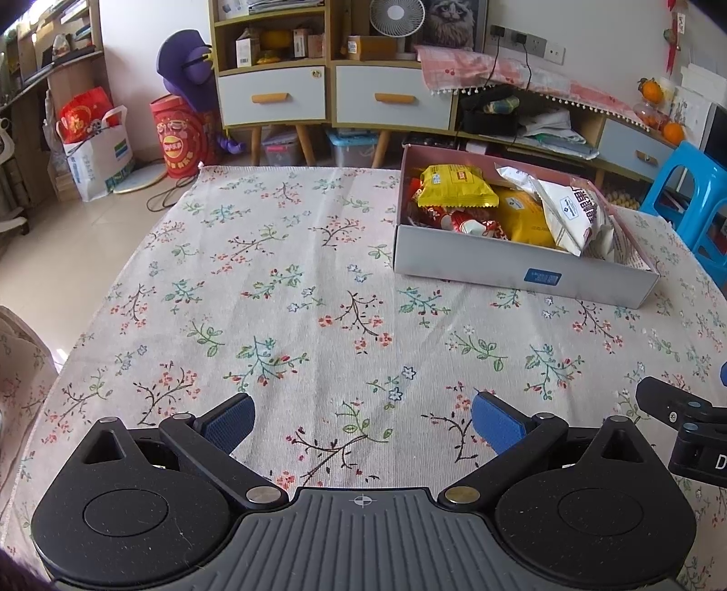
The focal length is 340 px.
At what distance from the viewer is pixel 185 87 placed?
0.867 meters

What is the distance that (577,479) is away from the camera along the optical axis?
0.057 metres

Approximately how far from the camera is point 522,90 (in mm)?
828

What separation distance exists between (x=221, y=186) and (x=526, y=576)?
1.529 ft

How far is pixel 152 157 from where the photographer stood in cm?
127.2

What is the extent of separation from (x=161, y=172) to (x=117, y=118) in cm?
35.2

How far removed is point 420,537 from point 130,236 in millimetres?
1210

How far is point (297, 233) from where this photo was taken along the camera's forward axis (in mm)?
320

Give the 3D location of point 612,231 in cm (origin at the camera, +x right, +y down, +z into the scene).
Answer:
(20.3, -6.8, 21.7)

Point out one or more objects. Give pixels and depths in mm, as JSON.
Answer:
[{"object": "yellow bag", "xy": [455, 187], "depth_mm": 255}, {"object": "white cardboard box", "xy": [473, 262], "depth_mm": 252}, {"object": "white bag", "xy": [570, 214], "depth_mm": 225}, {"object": "red tub", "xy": [175, 137], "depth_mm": 1024}]

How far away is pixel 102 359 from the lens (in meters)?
0.211

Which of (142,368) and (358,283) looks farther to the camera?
(358,283)

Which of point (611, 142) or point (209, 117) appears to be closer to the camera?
point (611, 142)

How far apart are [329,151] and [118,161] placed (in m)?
0.973

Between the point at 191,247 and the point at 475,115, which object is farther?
the point at 475,115

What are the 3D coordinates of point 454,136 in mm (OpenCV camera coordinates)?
(291, -573, 961)

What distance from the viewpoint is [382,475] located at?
16.9cm

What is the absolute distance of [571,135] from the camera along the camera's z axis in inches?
34.85
